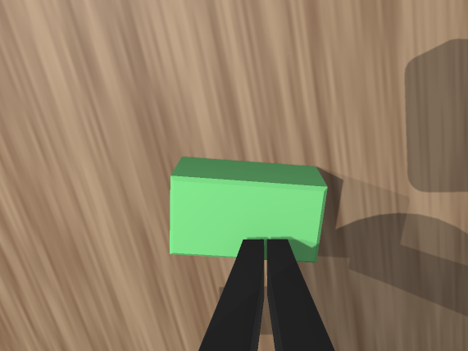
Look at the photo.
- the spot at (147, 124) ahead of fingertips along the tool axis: 3.4 cm
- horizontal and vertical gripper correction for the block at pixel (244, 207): 0.8 cm left, 1.9 cm up
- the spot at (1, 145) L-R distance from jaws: 11.2 cm left
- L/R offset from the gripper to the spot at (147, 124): 5.0 cm left
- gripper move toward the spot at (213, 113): 2.2 cm left, 4.8 cm up, 3.5 cm forward
